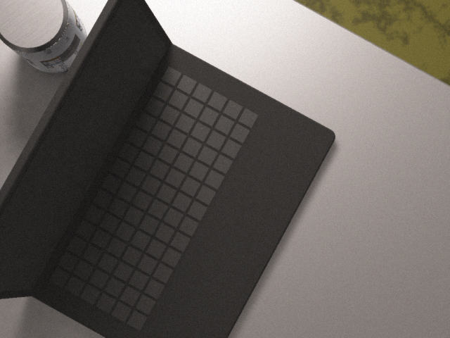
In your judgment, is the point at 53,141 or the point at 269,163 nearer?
the point at 53,141

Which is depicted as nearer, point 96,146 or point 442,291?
point 96,146

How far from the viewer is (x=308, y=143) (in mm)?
826

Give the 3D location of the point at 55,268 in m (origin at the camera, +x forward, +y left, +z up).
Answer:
(0.816, 0.181, -0.106)

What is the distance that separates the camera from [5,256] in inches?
27.33

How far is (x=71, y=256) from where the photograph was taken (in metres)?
0.817

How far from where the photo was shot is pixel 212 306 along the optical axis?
814mm

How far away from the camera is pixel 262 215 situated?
0.821m

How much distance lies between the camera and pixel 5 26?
2.410 feet

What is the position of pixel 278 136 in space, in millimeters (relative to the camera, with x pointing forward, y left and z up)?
(826, -58, 35)

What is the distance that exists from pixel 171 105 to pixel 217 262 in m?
0.176

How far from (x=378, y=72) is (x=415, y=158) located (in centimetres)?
10.3

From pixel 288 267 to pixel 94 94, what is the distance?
289 millimetres

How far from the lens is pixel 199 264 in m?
0.817

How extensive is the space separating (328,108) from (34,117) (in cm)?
32.3

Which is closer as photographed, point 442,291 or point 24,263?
point 24,263

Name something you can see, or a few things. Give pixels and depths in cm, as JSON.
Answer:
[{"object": "laptop", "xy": [152, 187], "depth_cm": 82.2}]

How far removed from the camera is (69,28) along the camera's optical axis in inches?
29.54
